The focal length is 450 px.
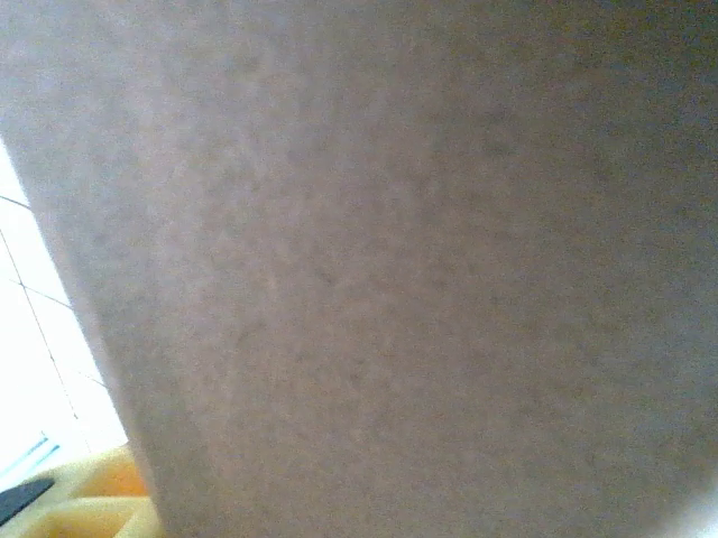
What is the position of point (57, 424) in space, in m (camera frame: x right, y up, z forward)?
(-0.395, -0.202, 0.580)

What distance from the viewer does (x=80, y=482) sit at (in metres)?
0.064

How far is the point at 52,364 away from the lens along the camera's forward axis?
0.492 m

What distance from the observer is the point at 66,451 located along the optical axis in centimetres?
62.1

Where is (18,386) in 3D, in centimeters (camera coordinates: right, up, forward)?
(-44.1, -14.9, 57.3)

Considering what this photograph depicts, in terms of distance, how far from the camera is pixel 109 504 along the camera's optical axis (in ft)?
0.194

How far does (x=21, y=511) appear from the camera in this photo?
5.7 centimetres

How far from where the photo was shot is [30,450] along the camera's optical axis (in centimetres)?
64.5

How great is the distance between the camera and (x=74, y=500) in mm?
59

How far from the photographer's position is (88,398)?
496mm

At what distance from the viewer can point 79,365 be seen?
464 millimetres
